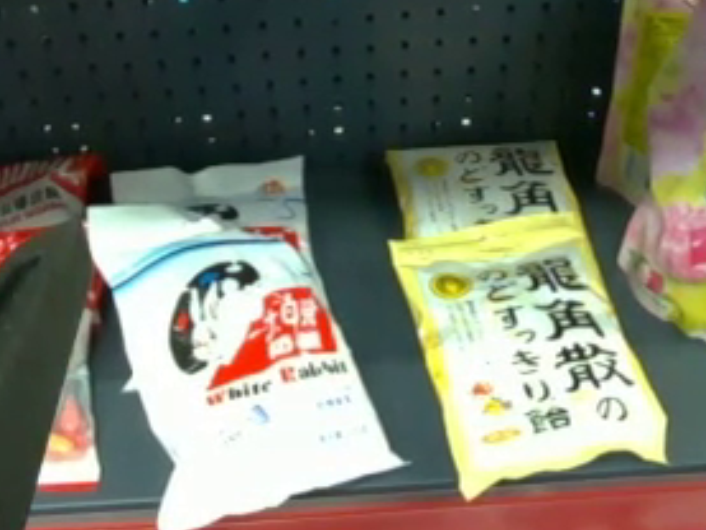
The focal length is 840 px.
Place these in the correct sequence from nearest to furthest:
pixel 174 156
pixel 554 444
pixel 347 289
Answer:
1. pixel 554 444
2. pixel 347 289
3. pixel 174 156

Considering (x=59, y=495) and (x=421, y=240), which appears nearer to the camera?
(x=59, y=495)

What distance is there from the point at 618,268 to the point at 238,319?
255 millimetres

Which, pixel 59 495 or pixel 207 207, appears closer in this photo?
pixel 59 495

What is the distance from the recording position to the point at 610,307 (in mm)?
516

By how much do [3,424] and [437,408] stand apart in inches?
15.63

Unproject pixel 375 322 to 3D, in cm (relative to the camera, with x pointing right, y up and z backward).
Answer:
(1.5, -3.6, -52.0)

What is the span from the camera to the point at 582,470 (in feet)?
1.472

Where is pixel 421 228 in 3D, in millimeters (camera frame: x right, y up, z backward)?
(46, 24, -562)

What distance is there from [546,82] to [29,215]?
14.43 inches

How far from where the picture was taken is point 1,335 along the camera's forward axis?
0.099 meters

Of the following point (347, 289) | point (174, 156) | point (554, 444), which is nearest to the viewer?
point (554, 444)

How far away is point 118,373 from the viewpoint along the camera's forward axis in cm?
49.2

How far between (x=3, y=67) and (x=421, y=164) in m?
0.289

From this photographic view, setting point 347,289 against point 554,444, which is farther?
point 347,289

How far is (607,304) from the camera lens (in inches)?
20.34

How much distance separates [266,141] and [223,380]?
0.220 m

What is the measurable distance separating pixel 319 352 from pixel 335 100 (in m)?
0.212

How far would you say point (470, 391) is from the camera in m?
0.471

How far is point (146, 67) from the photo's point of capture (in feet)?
1.851

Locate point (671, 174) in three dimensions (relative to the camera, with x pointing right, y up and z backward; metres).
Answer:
(0.184, 0.052, -0.484)

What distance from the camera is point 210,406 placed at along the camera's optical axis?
0.442 meters

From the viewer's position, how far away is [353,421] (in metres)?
0.447
